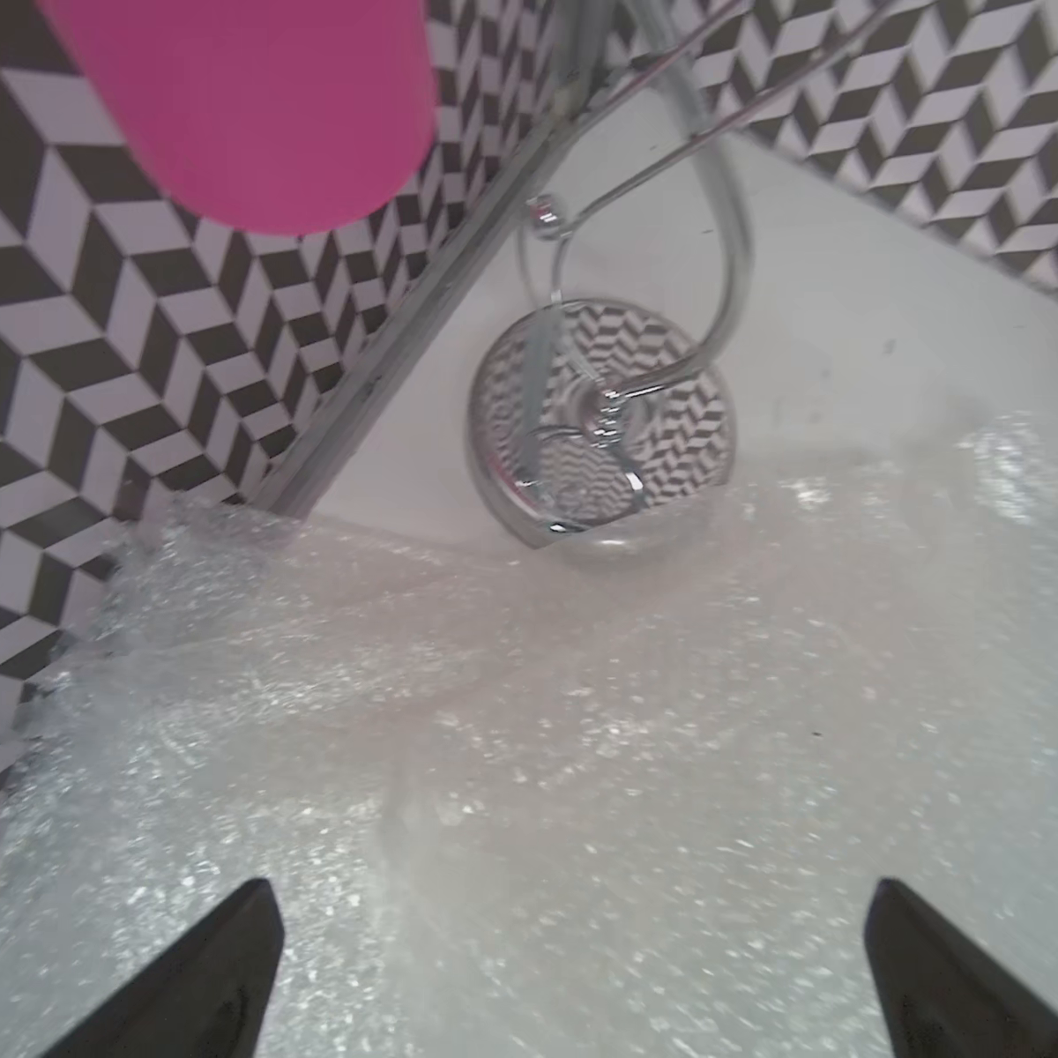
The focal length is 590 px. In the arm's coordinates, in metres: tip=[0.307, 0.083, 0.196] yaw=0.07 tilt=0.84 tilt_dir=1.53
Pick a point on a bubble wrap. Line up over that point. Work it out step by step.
Bubble wrap: pixel (574, 787)
Where the gripper would land: (470, 817)
Offset right in the image ≈ 0.047 m
Offset up in the image ≈ 0.011 m
Image right, in the arm's axes = (cos(yaw), sin(yaw)) = (cos(0.07), sin(0.07)) = (0.998, 0.070)
Image up, in the arm's axes = (-sin(yaw), cos(yaw)) = (-0.070, 0.998)
Move = offset right * image right + offset up * image up = 0.047 * (0.998, 0.070) + 0.011 * (-0.070, 0.998) = (0.046, 0.014) m
New position = tip + move = (0.307, 0.083) + (0.046, 0.014) = (0.353, 0.097) m
Distance to move = sqrt(0.046^2 + 0.014^2) = 0.048 m
Lined up to begin with (within 0.02 m)? 0.048 >= 0.02, so no
